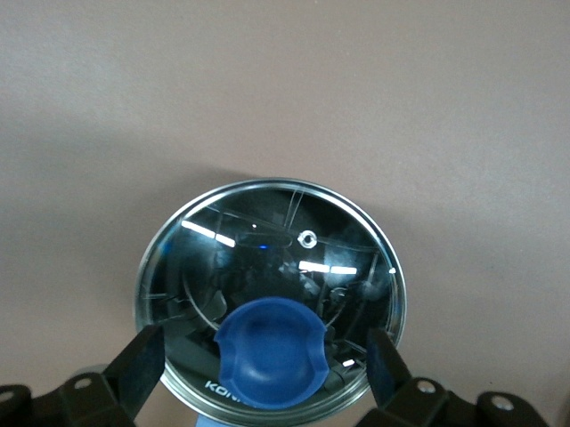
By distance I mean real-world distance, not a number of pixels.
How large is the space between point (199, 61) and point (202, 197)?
130 millimetres

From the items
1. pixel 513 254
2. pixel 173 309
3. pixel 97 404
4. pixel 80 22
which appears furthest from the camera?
pixel 513 254

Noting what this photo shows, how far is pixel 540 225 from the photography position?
30.8cm

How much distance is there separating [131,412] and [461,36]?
33.1 centimetres

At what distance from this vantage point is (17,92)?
268 millimetres

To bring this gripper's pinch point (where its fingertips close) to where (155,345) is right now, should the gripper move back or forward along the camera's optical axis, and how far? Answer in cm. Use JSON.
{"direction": "back", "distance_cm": 2.4}

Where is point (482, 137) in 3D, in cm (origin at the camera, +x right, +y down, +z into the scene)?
(16.6, -6.8, 29.2)

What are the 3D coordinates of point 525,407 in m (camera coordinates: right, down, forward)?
(0.065, 0.053, 0.094)

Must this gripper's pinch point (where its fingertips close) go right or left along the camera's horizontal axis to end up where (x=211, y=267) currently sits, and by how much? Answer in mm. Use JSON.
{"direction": "left", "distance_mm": 42}

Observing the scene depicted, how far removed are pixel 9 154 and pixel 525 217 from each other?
0.440 meters

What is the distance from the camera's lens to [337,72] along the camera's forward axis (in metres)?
0.277

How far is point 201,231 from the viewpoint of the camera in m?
0.223

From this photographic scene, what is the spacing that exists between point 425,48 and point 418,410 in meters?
0.275

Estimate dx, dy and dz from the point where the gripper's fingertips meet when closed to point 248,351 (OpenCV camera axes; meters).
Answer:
(-0.010, 0.007, 0.012)

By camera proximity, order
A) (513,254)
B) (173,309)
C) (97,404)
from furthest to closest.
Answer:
(513,254)
(173,309)
(97,404)

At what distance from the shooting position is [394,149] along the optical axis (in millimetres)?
290

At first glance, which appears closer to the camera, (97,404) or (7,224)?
(97,404)

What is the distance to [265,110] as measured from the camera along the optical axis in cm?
27.9

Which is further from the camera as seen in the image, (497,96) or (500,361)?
(500,361)

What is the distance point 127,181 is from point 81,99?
0.072m

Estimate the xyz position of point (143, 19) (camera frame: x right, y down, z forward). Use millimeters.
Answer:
(-111, -153, 264)

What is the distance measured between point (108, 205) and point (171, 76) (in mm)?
118

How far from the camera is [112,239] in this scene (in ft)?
0.951

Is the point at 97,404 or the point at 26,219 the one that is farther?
the point at 26,219

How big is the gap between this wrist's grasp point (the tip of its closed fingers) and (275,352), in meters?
0.015

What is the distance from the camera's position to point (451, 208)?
301 mm

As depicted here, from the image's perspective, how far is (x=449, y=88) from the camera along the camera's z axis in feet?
0.931
